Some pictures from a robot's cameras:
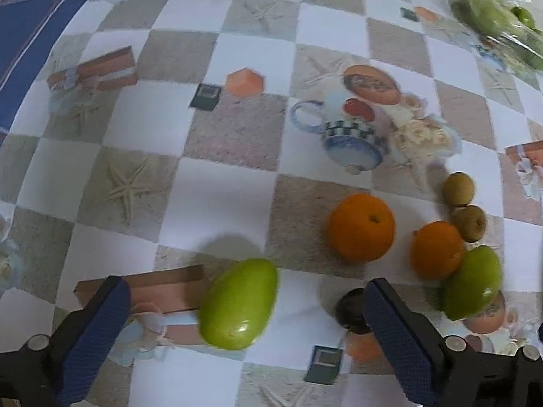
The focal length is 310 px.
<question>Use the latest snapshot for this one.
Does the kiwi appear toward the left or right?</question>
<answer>right</answer>
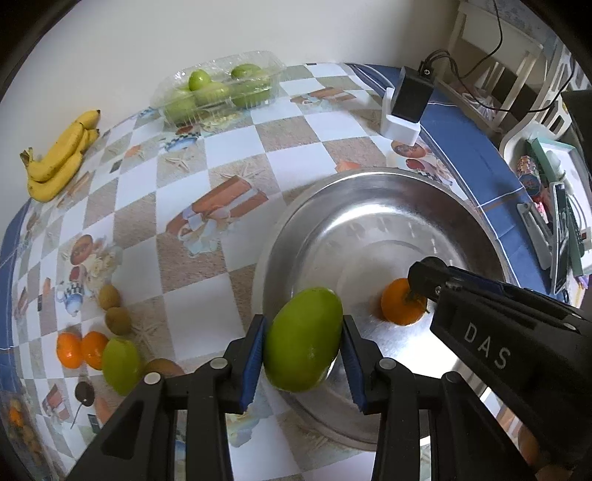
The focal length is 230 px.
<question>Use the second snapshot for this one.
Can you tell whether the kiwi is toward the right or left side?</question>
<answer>left</answer>
